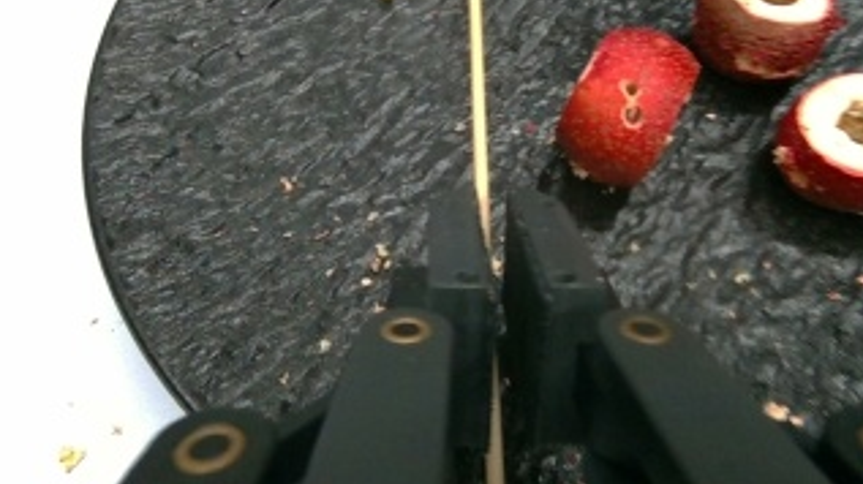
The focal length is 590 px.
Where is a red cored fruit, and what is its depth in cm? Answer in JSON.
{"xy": [635, 82], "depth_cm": 11.2}
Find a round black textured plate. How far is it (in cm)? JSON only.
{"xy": [279, 134], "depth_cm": 12.9}
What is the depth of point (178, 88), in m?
0.13
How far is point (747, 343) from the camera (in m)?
0.11
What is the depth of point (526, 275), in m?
0.08
